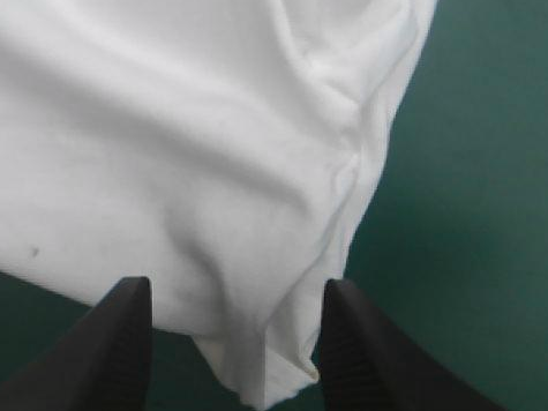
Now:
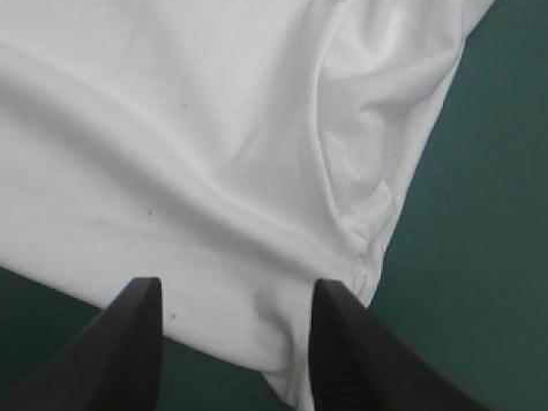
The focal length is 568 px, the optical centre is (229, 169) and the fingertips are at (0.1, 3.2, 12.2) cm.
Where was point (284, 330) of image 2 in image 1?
[212, 271]
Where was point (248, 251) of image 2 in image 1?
[146, 135]
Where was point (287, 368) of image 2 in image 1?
[219, 333]
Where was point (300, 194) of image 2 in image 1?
[226, 21]
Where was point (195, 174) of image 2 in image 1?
out of view
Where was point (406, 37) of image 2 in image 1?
out of view
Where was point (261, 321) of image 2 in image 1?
[177, 254]
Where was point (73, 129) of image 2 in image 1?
out of view
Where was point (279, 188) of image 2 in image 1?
[185, 10]
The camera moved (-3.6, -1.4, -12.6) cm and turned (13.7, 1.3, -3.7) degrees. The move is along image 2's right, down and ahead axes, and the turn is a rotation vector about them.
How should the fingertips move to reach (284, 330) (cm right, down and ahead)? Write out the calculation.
In image 1: (212, 271)
Lens distortion: small
Without the rotation = (212, 271) rotated by (-13.7, -1.3, 3.7) degrees = (186, 419)
Parallax in x = 186 − 284 = -98 px
Pixels from centre = 186 − 229 = -43 px
Depth = (focal length × move right − pixels from centre × move ahead) ÷ parallax = (568 × (-3.6) − (-43) × (-12.6)) ÷ (-98) = (-2044.8 − 541.8) ÷ (-98) = -2586.6 ÷ (-98) = 26.4 cm
Right of the camera = (x − centre x) × depth ÷ focal length = (284 − 229) × 26.4 ÷ 568 = 2.6 cm
Down from the camera = (y − centre y) × depth ÷ focal length = (330 − 169) × 26.4 ÷ 568 = 7.5 cm
Offset = (right, down, depth) − fingertips = (2.6, 7.5, 26.4) − (0.1, 3.2, 12.2) = (2.5, 4.3, 14.2) cm
Is that point where the fingertips would close? no
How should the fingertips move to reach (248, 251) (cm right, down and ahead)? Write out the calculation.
In image 1: (146, 135)
Lens distortion: small
Without the rotation = (146, 135) rotated by (-13.7, -1.3, 3.7) degrees = (130, 266)
Parallax in x = 130 − 248 = -118 px
Pixels from centre = 130 − 229 = -99 px
Depth = (focal length × move right − pixels from centre × move ahead) ÷ parallax = (568 × (-3.6) − (-99) × (-12.6)) ÷ (-118) = (-2044.8 − 1247.4) ÷ (-118) = -3292.2 ÷ (-118) = 27.9 cm
Right of the camera = (x − centre x) × depth ÷ focal length = (248 − 229) × 27.9 ÷ 568 = 0.9 cm
Down from the camera = (y − centre y) × depth ÷ focal length = (251 − 169) × 27.9 ÷ 568 = 4.0 cm
Offset = (right, down, depth) − fingertips = (0.9, 4.0, 27.9) − (0.1, 3.2, 12.2) = (0.8, 0.8, 15.7) cm
Is that point where the fingertips would close? no
